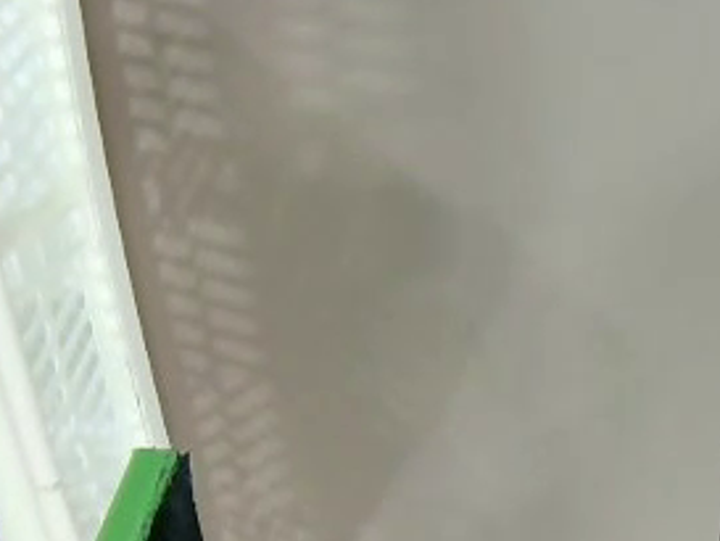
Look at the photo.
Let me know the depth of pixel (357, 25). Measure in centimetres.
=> 30.2 cm
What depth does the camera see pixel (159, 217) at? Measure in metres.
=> 0.338 m
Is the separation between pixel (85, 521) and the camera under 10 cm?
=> No
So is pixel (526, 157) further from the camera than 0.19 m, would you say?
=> Yes
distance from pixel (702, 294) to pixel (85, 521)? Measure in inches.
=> 8.7 in
